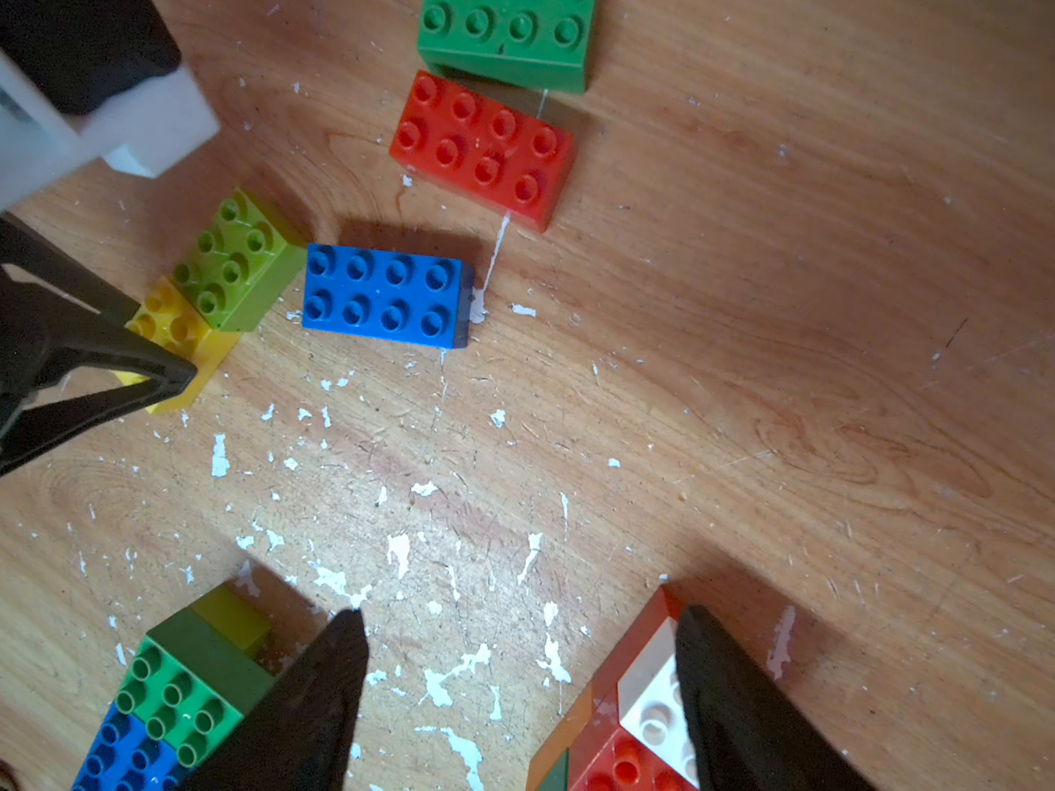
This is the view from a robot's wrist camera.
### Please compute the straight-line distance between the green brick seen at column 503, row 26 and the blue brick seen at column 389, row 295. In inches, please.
4.0

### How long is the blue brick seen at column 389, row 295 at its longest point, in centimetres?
6.8

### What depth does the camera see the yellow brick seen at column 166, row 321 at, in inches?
7.7

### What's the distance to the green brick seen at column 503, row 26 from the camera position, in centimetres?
16.6

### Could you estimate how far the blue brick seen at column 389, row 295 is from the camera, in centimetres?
18.1

